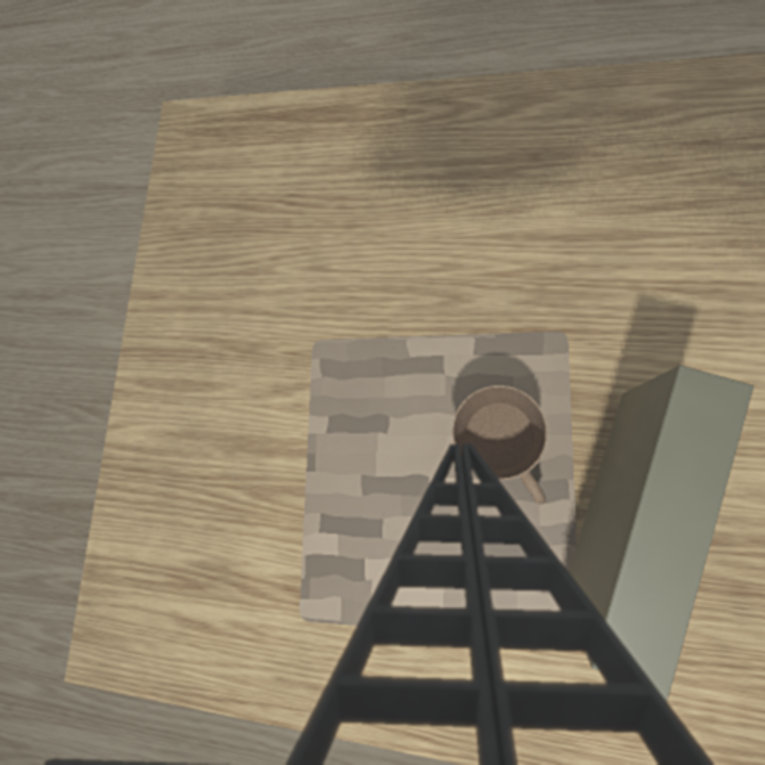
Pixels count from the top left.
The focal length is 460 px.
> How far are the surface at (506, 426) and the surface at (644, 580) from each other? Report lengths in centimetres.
20 cm
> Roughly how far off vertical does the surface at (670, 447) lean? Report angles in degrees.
90 deg
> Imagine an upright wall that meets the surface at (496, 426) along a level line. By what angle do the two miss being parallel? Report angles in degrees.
90 deg
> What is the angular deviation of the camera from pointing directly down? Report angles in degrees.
17 deg
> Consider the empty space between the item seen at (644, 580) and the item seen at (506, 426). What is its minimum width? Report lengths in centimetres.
4 cm
